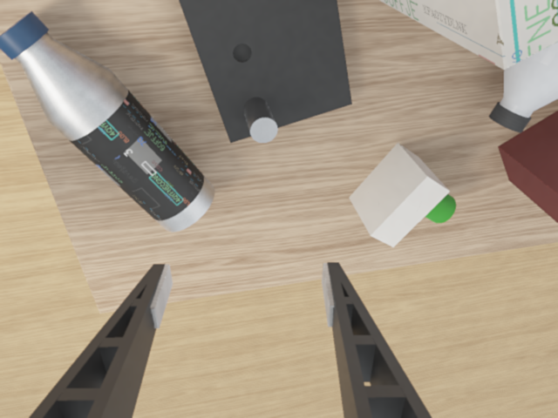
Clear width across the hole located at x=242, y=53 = 0.013 m
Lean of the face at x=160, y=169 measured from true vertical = 58 deg
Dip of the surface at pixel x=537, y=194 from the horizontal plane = 90 deg
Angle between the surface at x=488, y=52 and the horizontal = 90 deg
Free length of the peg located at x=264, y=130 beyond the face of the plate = 0.037 m
